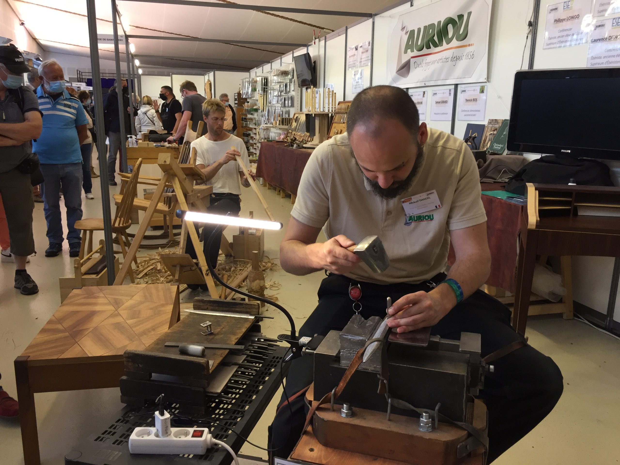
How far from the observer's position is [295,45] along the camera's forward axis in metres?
9.24

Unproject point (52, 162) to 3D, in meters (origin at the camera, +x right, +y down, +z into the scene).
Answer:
(-2.16, -0.59, 3.97)

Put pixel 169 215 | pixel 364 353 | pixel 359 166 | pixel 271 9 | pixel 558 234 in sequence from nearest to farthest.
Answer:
1. pixel 364 353
2. pixel 359 166
3. pixel 558 234
4. pixel 169 215
5. pixel 271 9

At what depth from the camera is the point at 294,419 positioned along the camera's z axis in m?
1.07

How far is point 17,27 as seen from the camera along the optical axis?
10.8 meters

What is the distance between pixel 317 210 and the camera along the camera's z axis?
5.34 feet

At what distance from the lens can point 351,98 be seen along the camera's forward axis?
7027 millimetres

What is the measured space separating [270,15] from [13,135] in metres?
6.03

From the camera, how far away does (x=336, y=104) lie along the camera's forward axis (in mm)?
7582

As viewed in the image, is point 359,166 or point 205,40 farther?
point 205,40

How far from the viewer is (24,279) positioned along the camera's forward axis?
11.1ft

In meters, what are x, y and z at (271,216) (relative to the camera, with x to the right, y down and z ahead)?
(-0.25, -0.10, 3.13)

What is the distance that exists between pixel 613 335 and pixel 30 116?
391cm

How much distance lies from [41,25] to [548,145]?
12657 millimetres

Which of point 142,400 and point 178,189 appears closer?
point 142,400

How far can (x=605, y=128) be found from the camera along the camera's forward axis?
2.72 m

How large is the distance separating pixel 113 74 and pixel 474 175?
73.1 ft

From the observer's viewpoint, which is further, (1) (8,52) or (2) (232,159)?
(2) (232,159)

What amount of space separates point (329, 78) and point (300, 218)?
6923mm

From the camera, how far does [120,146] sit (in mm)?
7867

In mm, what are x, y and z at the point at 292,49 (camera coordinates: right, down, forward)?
(-385, -4130, 10664)

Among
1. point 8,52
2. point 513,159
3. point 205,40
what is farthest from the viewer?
point 205,40

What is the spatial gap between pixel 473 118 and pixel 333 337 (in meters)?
3.65
